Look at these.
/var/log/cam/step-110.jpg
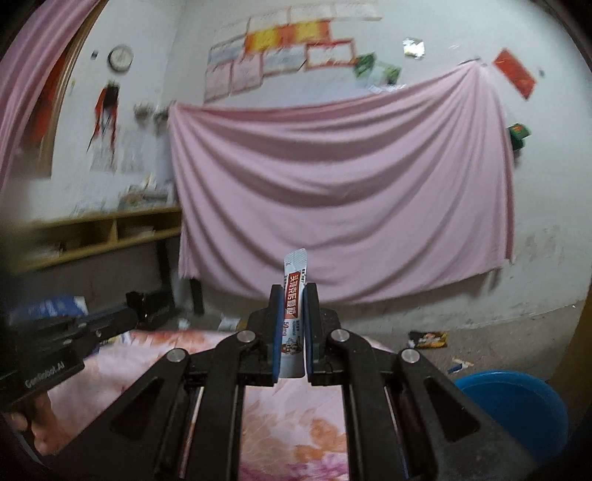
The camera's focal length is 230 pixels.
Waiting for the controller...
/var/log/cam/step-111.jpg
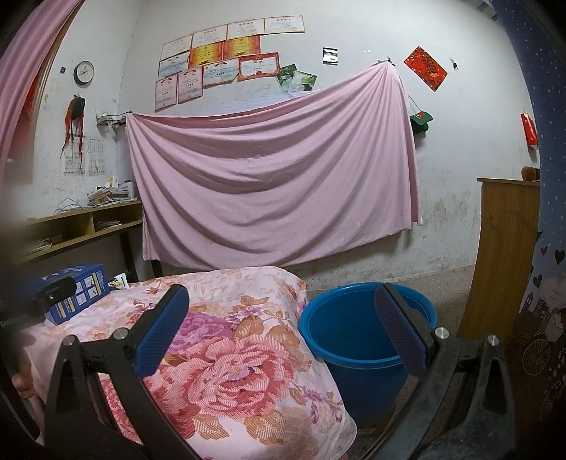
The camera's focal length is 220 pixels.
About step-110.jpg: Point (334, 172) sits 99.8 cm from the camera.
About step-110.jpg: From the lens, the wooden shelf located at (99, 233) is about 79.2 cm away.
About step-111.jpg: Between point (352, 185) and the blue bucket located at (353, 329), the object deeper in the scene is point (352, 185).
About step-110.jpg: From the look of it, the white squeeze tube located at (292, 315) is 11.0 cm from the camera.
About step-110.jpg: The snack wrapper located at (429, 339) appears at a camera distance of 94.5 cm.
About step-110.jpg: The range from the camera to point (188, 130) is 113.8 cm.
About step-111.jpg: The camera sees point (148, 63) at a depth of 119.1 cm.
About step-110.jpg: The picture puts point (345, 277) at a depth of 100.9 cm.
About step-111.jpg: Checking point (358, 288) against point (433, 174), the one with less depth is point (358, 288).
